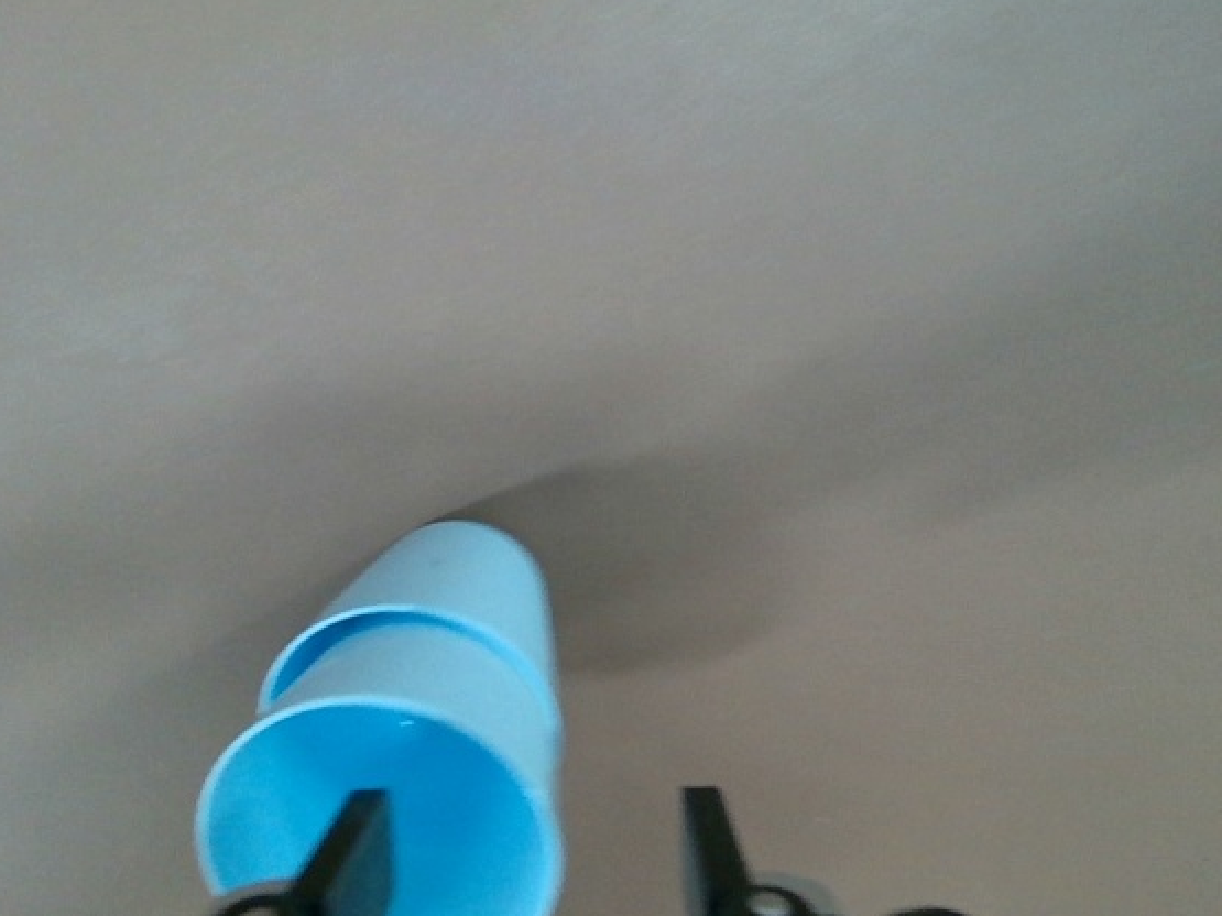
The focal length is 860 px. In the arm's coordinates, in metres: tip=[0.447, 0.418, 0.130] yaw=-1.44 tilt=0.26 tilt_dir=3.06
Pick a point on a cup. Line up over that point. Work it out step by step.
Cup: at (415, 690)
Where the gripper would land: (540, 800)
Error right in the picture: about -0.026 m
Error up in the picture: about 0.020 m
Picture right, in the arm's axes = (cos(yaw), sin(yaw)) = (cos(-1.44), sin(-1.44)) = (0.130, -0.991)
Picture up, in the arm's axes = (-sin(yaw), cos(yaw)) = (0.991, 0.130)
Move = error right * picture right + error up * picture up = -0.026 * (0.130, -0.991) + 0.020 * (0.991, 0.130) = (0.016, 0.028) m
Goal = tip + move = (0.447, 0.418) + (0.016, 0.028) = (0.463, 0.446) m
Length of the move = sqrt(0.016^2 + 0.028^2) = 0.032 m
Lined up already (within 0.02 m)? 0.032 >= 0.02, so no
